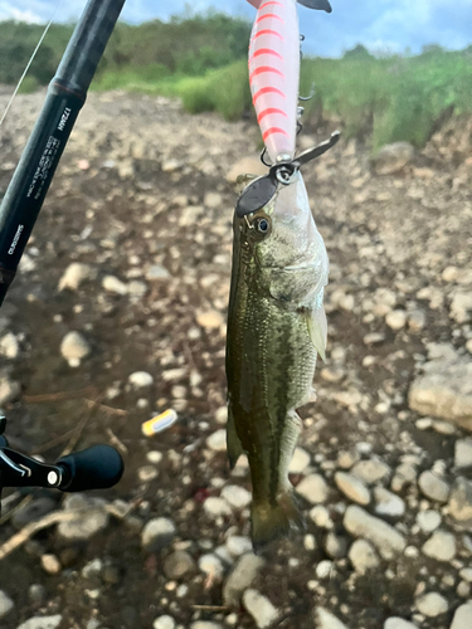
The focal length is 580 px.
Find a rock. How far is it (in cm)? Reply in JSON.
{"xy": [374, 531], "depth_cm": 68.6}
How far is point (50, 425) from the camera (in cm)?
85.2
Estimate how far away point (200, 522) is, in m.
0.731
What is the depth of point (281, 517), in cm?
63.2
